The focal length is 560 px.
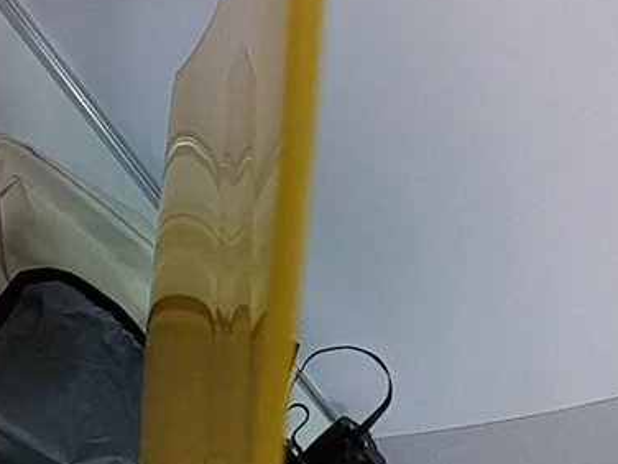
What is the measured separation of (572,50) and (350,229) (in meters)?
0.353

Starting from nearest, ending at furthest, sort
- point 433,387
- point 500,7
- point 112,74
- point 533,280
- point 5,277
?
point 5,277, point 500,7, point 112,74, point 533,280, point 433,387

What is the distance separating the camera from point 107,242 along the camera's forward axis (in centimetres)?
49.3

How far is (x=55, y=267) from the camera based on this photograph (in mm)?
448

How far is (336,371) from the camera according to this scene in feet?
3.095

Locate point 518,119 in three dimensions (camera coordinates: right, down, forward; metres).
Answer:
(0.236, -0.125, 0.591)

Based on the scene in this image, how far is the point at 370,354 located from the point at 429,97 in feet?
1.526

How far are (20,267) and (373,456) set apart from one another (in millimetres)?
378

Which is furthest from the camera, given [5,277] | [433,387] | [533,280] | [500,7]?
[433,387]

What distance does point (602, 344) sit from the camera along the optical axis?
83.1 cm

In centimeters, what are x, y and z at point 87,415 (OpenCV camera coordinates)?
(-18.4, 15.5, 42.8)

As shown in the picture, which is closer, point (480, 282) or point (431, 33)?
point (431, 33)

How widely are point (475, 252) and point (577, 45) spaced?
1.009 feet

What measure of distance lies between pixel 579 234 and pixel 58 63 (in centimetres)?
68.1

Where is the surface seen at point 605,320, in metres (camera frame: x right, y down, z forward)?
(0.469, 0.131, 0.792)

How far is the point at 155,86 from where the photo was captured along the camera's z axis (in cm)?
60.4

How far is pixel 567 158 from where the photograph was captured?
615mm

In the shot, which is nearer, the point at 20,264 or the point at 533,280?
the point at 20,264

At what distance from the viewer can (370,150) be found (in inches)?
25.13

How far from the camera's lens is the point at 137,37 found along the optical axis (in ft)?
1.853

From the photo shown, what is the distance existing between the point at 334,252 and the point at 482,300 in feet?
0.763

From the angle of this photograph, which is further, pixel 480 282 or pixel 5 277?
pixel 480 282

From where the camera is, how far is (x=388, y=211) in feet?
2.288
